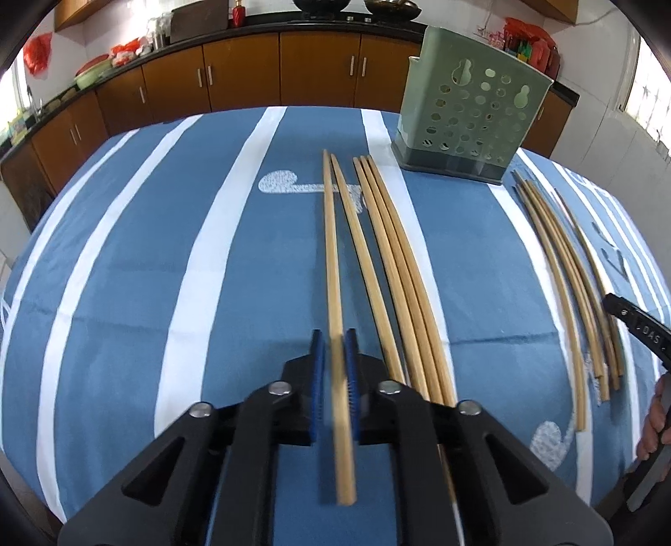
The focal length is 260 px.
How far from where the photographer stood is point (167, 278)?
0.143 metres

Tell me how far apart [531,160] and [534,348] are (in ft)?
1.167

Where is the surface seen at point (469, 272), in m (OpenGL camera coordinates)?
(0.093, 0.000, -0.161)

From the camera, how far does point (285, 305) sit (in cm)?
13.9

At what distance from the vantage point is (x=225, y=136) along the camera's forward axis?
252 millimetres

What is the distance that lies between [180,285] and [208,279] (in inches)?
0.79

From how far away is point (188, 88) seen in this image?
0.915m

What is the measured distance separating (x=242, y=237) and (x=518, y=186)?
0.978 feet

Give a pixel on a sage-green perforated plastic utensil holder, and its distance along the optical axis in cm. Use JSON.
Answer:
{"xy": [469, 109], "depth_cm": 16.9}

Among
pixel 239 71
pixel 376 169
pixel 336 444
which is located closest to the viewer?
pixel 336 444

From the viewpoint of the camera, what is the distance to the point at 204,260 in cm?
15.3

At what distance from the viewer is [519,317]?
0.143 metres

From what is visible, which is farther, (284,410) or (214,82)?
(214,82)

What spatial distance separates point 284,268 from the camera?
0.153m

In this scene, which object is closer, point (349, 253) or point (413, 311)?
point (413, 311)

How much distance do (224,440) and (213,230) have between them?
142 millimetres

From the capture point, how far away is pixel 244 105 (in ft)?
3.522

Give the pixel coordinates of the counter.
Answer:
(272,25)

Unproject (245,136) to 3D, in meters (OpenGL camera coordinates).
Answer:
(-0.100, 0.153, -0.251)
